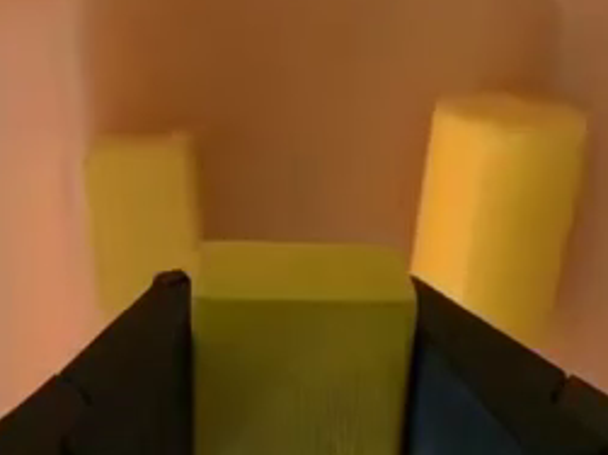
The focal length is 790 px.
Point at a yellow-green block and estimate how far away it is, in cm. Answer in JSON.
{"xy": [144, 209], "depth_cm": 17.6}
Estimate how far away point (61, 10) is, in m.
0.183
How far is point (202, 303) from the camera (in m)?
0.090
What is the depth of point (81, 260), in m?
0.205
